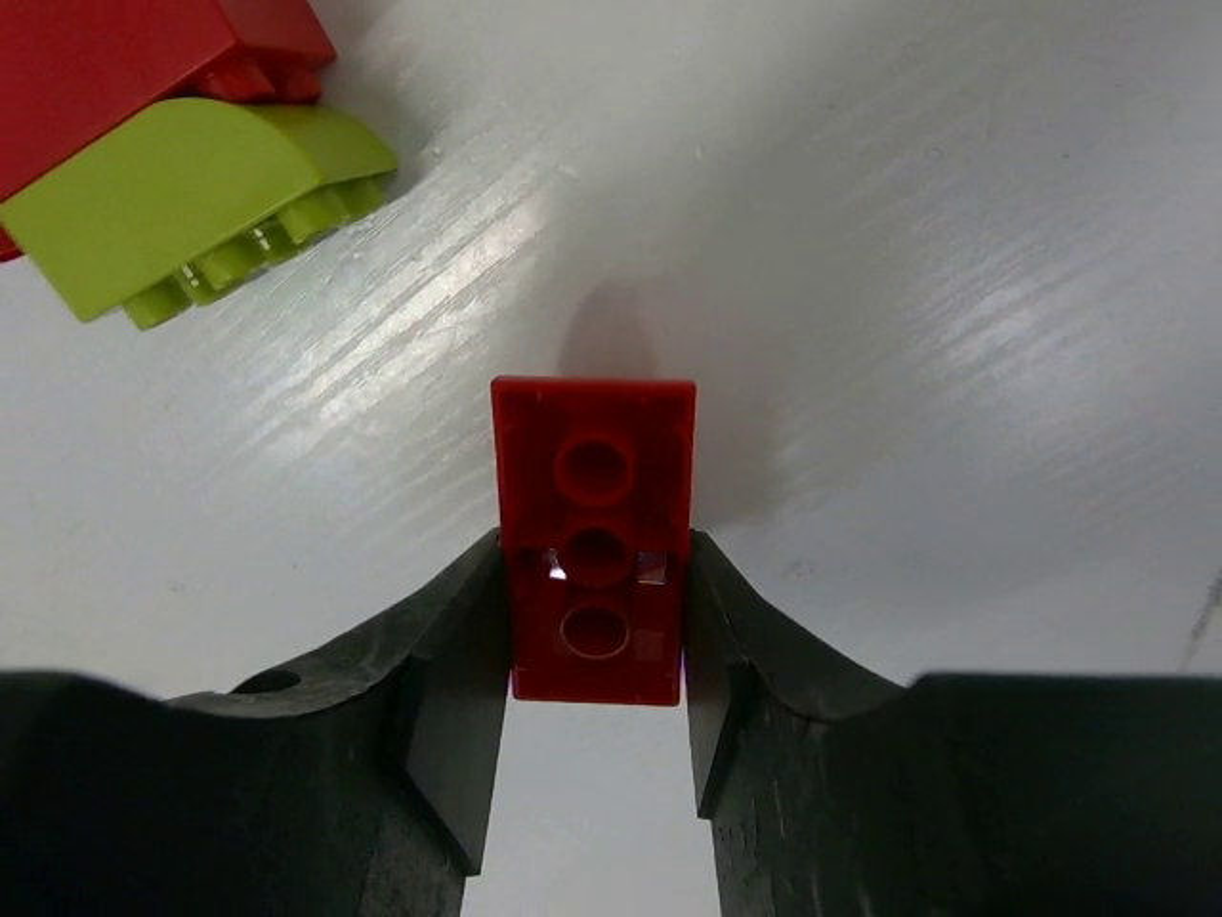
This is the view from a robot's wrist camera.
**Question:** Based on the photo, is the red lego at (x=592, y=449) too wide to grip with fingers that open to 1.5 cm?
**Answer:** yes

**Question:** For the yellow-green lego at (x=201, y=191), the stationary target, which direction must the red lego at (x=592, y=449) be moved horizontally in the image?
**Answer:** left

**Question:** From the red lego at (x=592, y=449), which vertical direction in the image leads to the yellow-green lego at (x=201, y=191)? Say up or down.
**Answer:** up

